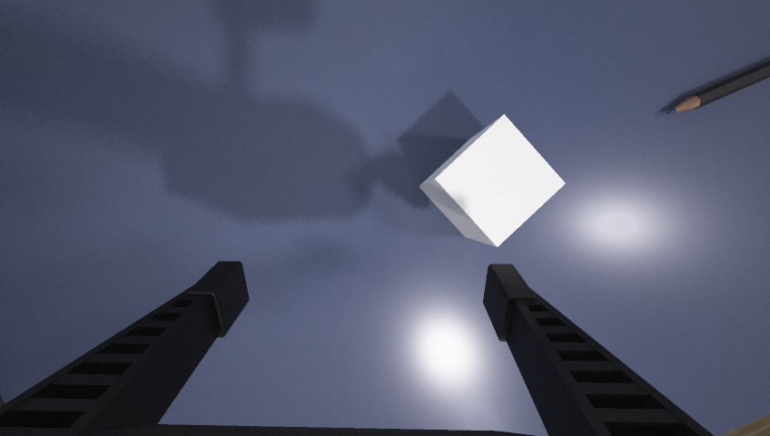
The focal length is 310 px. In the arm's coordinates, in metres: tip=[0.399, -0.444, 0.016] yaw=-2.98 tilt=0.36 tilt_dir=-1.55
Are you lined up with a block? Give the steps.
Block: at (492, 183)
Going straight down, the gripper lands at: (368, 255)
Error right in the picture ≈ 0.060 m
Error up in the picture ≈ 0.043 m
Picture right, in the arm's axes = (cos(yaw), sin(yaw)) = (cos(-2.98), sin(-2.98)) = (-0.987, -0.161)
Picture up, in the arm's axes = (-sin(yaw), cos(yaw)) = (0.161, -0.987)
Move = error right × picture right + error up × picture up = 0.060 × (-0.987, -0.161) + 0.043 × (0.161, -0.987) = (-0.052, -0.052) m
Goal = tip + move = (0.399, -0.444) + (-0.052, -0.052) = (0.347, -0.496) m
Length of the move = √((-0.052)² + (-0.052)²) = 0.074 m
Lined up (within 0.02 m)? 0.074 ≥ 0.02, so no
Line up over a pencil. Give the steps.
Pencil: at (725, 88)
Going straight down, the gripper lands at: (368, 255)
Error right in the picture ≈ 0.224 m
Error up in the picture ≈ 0.108 m
Picture right, in the arm's axes = (cos(yaw), sin(yaw)) = (cos(-2.98), sin(-2.98)) = (-0.987, -0.161)
Picture up, in the arm's axes = (-sin(yaw), cos(yaw)) = (0.161, -0.987)
Move = error right × picture right + error up × picture up = 0.224 × (-0.987, -0.161) + 0.108 × (0.161, -0.987) = (-0.204, -0.143) m
Goal = tip + move = (0.399, -0.444) + (-0.204, -0.143) = (0.195, -0.587) m
Length of the move = √((-0.204)² + (-0.143)²) = 0.249 m
Lined up before moving (within 0.02 m)? 0.249 ≥ 0.02, so no
